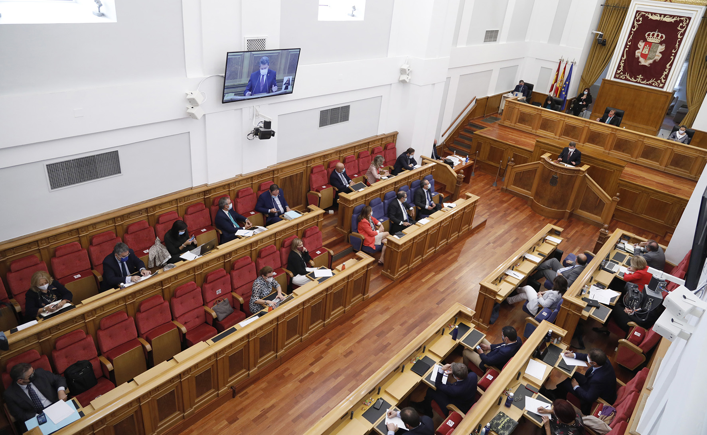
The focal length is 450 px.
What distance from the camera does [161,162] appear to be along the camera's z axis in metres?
5.76

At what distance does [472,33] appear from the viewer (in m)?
10.6

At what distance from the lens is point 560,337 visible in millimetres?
5059

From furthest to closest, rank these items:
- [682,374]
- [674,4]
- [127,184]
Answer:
[674,4] > [127,184] > [682,374]

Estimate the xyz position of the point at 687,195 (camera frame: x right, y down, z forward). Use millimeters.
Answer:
(6163, -413, 8391)

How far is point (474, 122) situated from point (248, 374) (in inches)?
353

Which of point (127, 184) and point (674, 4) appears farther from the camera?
point (674, 4)

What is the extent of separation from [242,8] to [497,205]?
6060 millimetres

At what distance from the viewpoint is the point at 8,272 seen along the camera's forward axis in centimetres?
462

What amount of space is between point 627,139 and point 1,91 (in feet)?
34.8

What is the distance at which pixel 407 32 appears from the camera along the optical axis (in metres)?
8.63

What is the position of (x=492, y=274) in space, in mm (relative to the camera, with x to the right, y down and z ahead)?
(1825, 751, 5980)

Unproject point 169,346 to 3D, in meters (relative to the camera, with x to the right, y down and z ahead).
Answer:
(-1.87, 1.31, 4.62)

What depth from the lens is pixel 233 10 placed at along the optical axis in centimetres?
573

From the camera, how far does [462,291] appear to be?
21.6 feet

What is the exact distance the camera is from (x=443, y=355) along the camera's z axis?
4742 millimetres

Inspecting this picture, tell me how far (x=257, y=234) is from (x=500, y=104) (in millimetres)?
9412

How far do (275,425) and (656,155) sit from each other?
9198 millimetres

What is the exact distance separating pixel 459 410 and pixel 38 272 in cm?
410

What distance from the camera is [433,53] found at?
874 cm

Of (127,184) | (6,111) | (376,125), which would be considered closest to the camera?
(6,111)

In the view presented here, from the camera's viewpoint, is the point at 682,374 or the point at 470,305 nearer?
the point at 682,374

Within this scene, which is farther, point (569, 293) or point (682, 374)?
point (569, 293)
